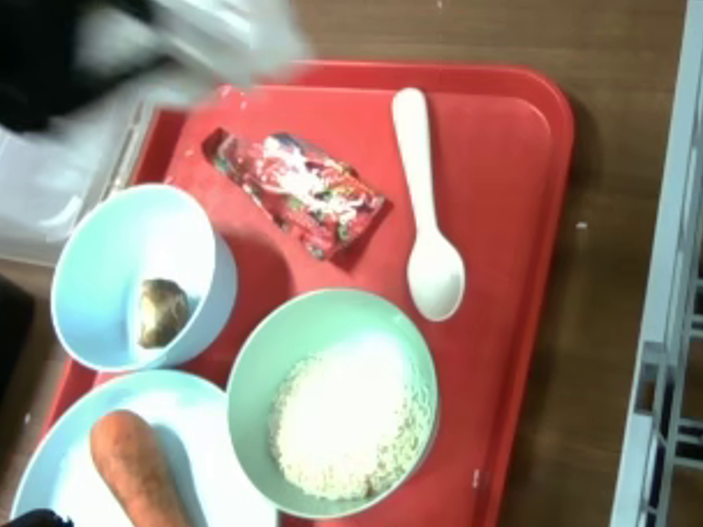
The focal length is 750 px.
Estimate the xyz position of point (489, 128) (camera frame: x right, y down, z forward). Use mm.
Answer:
(85, -83, 454)

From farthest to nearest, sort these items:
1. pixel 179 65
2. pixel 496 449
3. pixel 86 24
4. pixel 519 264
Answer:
pixel 519 264
pixel 496 449
pixel 179 65
pixel 86 24

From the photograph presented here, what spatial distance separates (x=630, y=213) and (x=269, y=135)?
247 mm

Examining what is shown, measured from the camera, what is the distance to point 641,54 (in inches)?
17.08

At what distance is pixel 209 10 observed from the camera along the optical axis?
1.084ft

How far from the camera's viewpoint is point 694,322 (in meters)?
0.35

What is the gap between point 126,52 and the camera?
1.034ft

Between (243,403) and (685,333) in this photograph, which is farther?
(243,403)

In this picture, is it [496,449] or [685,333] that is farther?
[496,449]

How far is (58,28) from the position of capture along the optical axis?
0.923 feet

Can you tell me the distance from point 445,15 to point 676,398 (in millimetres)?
296

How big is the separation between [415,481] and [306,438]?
0.212ft

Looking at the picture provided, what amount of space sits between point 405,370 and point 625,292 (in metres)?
0.13

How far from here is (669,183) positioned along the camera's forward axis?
0.992 ft

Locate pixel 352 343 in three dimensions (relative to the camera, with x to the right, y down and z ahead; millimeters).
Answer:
(2, 45, 427)

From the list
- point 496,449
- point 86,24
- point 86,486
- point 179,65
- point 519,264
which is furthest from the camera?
point 86,486

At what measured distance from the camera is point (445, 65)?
1.529 feet

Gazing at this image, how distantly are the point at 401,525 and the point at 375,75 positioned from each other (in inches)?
11.00

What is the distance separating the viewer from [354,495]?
39.6cm

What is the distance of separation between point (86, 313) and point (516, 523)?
283mm

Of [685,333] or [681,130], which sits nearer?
[681,130]

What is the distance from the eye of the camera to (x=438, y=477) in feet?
1.30

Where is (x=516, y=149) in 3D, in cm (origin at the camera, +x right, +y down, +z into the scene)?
(9.9, -6.8, 44.2)
